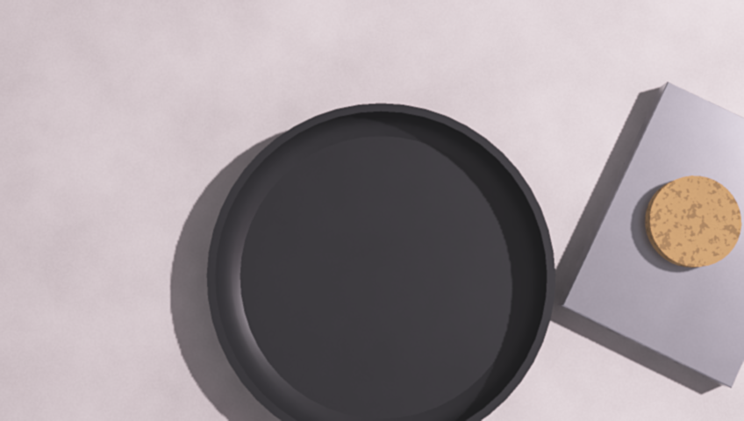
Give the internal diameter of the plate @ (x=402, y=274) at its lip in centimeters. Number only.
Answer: 13.9
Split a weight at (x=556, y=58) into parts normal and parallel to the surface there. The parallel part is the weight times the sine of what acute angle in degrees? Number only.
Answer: 0
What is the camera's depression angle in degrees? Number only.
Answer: 85
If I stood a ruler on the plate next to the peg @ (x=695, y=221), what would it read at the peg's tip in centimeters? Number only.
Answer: 0.7
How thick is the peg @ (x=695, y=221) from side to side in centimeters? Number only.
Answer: 3.9
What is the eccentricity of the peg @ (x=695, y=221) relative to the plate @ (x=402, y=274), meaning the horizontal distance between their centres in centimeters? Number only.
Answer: 13.4
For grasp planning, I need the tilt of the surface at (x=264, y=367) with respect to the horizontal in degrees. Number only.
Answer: 36
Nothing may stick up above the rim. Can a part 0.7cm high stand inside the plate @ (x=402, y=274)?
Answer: yes
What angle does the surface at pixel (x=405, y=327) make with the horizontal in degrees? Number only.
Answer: 0
